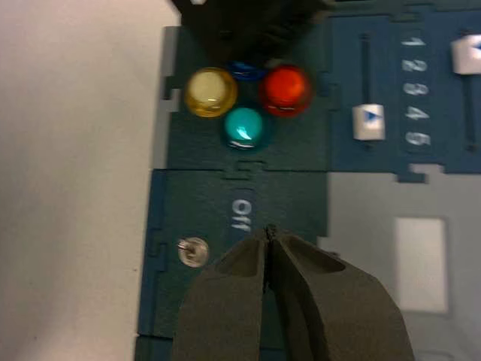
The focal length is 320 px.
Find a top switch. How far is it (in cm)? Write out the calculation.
Position in the image: (472, 48)
Opposite edges: (471, 34), (474, 73)
Size in the image = √((474 − 471)² + (73 − 34)²) = 39 px
Physical size ≈ 2.0 cm
Distance from the camera = focal length × physical size ÷ size in the image = 320 × 2.0 ÷ 39 = 16.4 cm
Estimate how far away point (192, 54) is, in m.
0.207
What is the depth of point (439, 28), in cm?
18.7
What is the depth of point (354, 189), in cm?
17.9
